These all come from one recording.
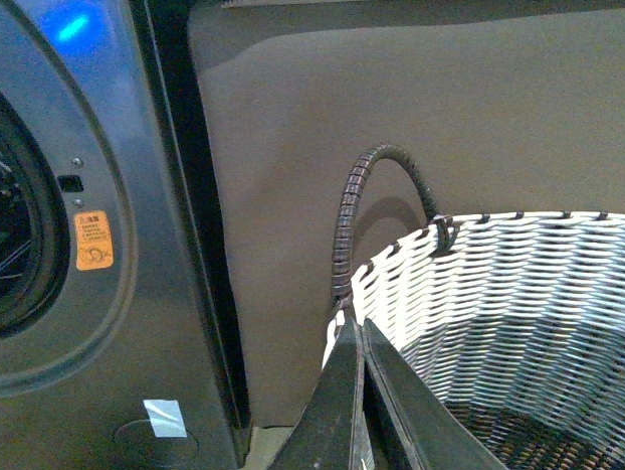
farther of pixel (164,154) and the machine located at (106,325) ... the machine located at (106,325)
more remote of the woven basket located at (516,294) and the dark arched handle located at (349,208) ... the woven basket
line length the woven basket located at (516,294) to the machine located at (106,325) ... 40 cm
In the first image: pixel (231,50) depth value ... 30 cm
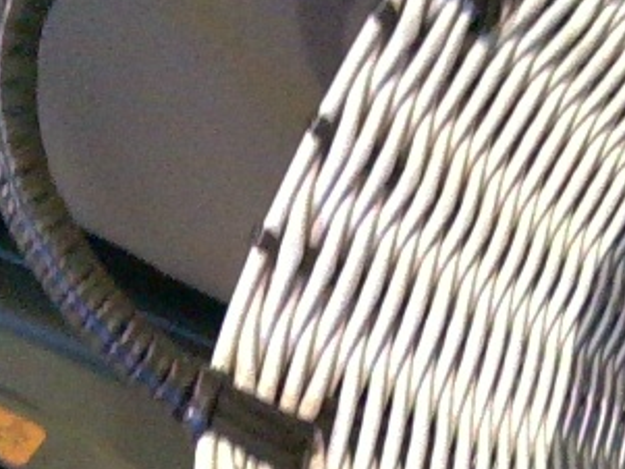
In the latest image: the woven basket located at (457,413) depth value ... 23 cm
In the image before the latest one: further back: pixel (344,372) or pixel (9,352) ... pixel (9,352)
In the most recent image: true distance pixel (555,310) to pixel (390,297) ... 7 cm
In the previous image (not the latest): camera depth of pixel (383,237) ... 37 cm
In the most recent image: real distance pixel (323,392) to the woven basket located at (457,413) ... 5 cm
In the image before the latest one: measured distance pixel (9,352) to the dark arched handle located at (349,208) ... 42 cm
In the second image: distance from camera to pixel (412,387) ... 22 cm
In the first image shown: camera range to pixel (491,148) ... 33 cm
